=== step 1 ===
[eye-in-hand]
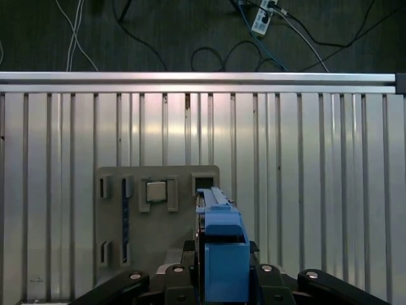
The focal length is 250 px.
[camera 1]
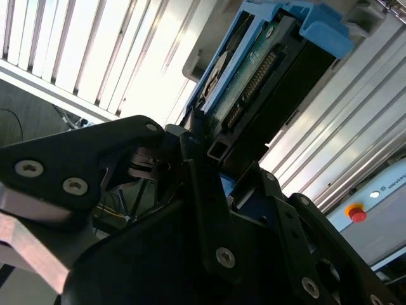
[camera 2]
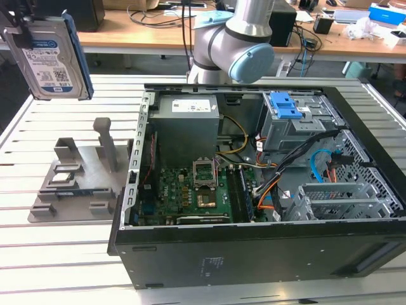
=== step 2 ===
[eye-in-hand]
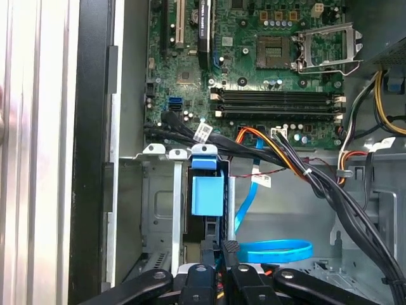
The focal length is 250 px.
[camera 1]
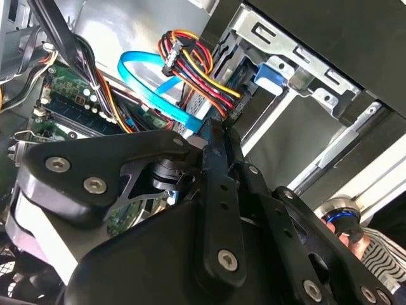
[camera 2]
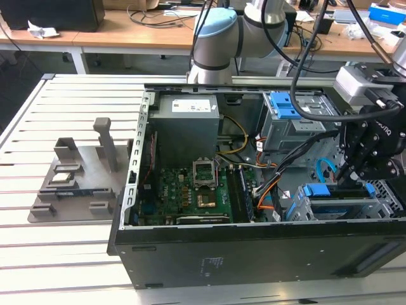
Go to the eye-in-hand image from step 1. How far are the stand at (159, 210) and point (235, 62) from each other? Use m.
1.074 m
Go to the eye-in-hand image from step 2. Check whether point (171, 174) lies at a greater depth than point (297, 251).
yes
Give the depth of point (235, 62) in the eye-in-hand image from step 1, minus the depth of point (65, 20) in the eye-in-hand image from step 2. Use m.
0.959 m
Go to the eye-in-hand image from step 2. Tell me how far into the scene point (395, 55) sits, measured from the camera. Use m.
0.257 m
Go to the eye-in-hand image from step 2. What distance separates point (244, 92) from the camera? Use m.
0.304 m
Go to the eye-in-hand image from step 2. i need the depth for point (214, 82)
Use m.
0.313 m
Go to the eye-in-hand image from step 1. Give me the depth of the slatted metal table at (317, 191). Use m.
0.446 m
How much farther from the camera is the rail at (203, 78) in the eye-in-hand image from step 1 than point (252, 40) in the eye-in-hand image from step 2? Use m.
0.129 m
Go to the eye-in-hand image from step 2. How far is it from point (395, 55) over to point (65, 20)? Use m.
0.404 m
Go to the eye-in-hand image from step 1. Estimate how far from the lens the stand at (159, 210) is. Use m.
0.425 m
